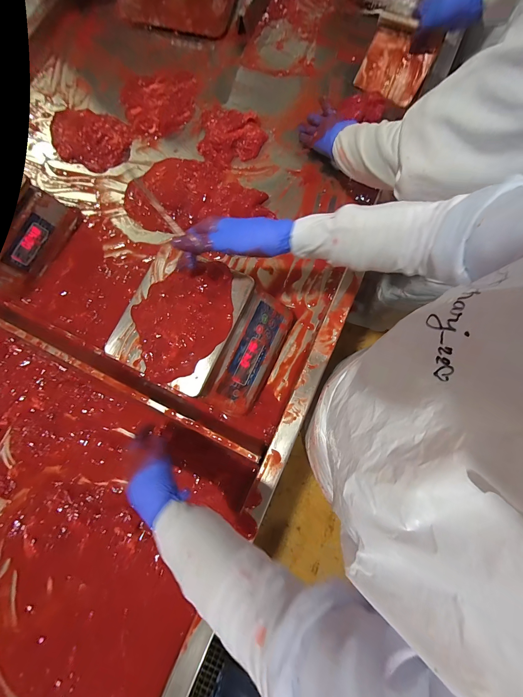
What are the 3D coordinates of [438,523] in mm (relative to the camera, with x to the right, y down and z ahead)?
(88, 87, 139)

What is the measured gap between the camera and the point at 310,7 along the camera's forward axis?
767mm

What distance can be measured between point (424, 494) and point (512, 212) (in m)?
0.23

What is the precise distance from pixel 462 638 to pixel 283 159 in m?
0.79

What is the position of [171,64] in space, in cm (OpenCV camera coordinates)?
(-24.6, -77.8, 76.6)

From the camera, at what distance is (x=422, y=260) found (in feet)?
1.09

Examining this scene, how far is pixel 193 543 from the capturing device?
312mm

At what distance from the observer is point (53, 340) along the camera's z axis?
0.56 meters

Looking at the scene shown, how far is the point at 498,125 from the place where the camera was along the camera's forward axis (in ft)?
0.98

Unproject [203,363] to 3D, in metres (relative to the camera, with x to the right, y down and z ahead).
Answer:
(-0.093, 0.024, 0.449)

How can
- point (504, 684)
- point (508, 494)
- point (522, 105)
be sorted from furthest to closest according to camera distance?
1. point (522, 105)
2. point (508, 494)
3. point (504, 684)

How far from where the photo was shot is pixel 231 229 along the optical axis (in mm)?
360

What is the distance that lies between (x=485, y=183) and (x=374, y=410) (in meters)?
0.33

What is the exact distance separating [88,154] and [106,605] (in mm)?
965

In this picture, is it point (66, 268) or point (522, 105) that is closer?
point (522, 105)

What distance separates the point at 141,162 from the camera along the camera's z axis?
698mm

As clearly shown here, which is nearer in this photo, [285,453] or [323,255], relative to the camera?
[323,255]

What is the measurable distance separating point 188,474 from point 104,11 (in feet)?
3.94

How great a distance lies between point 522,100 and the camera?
277 mm

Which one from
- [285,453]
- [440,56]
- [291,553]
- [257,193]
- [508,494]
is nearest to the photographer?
[508,494]

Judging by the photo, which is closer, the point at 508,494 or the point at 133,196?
the point at 508,494

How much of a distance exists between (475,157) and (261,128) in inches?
21.19

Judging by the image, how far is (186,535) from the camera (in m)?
0.32
